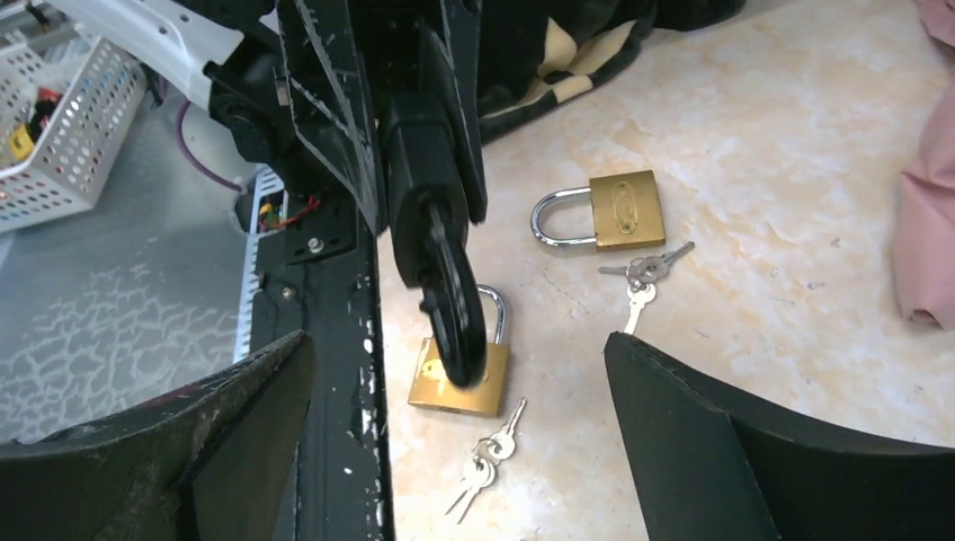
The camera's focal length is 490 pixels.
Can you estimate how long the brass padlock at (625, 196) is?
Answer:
99 mm
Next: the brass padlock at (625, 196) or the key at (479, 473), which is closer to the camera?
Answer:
the key
